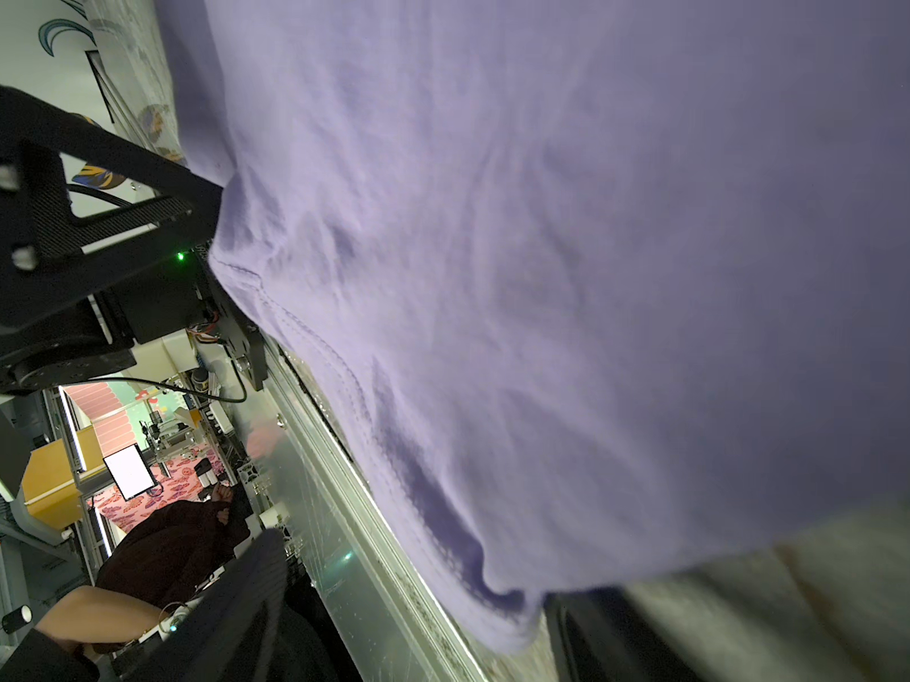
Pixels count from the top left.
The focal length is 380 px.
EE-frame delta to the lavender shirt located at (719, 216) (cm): right: 3.5, then up: 7.9, then back: 1.7
